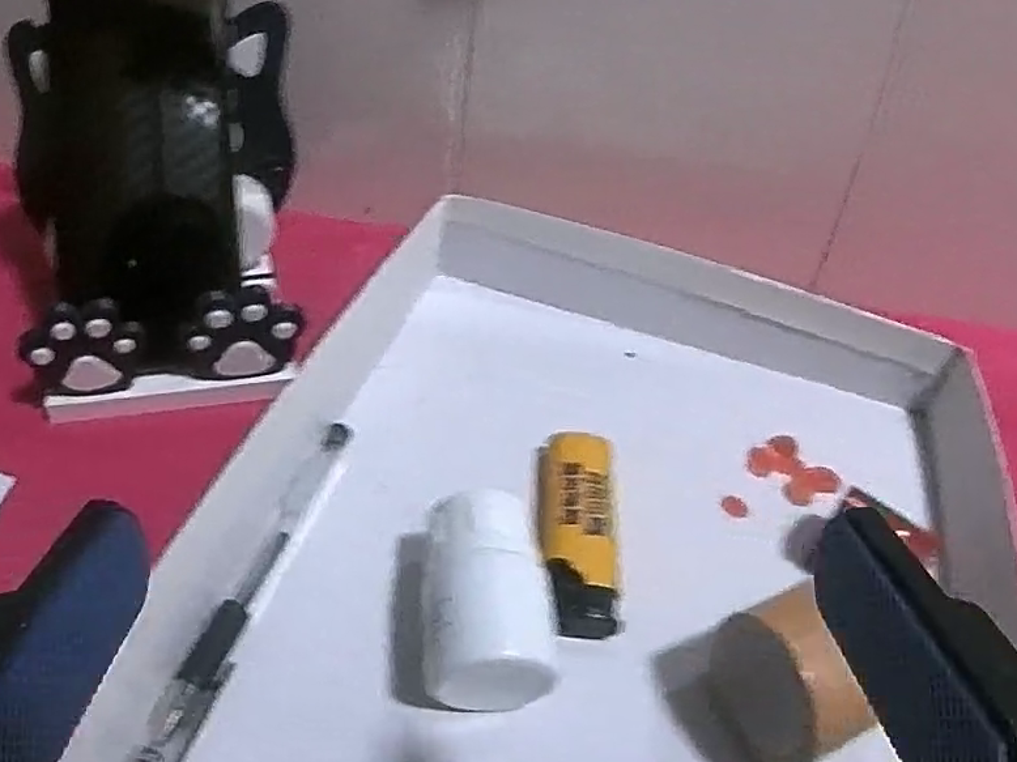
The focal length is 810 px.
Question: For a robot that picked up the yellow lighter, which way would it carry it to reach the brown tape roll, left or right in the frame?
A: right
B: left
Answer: A

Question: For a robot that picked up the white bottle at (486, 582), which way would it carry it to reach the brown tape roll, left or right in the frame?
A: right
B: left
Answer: A

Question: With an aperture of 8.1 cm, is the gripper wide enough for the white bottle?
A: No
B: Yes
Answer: B

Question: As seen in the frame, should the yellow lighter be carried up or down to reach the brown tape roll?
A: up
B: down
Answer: B

